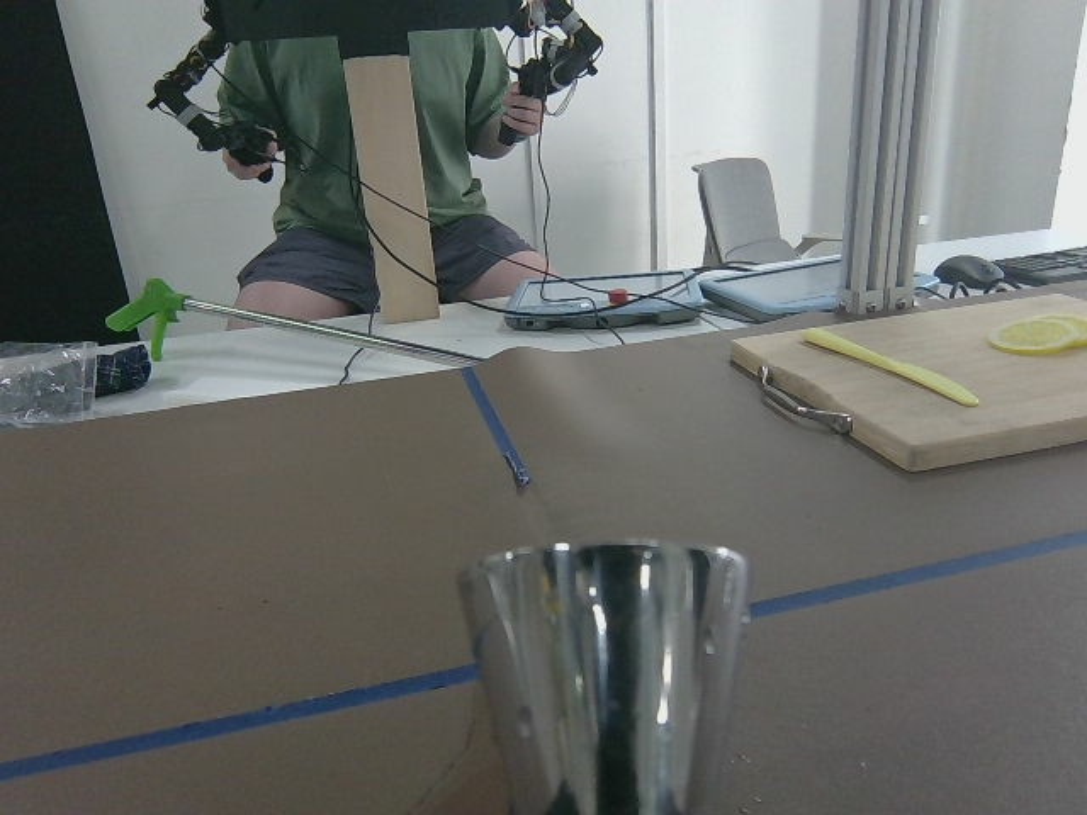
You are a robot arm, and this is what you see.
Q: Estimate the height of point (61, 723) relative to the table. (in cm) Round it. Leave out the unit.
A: 0
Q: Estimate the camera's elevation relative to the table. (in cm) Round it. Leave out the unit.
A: 21
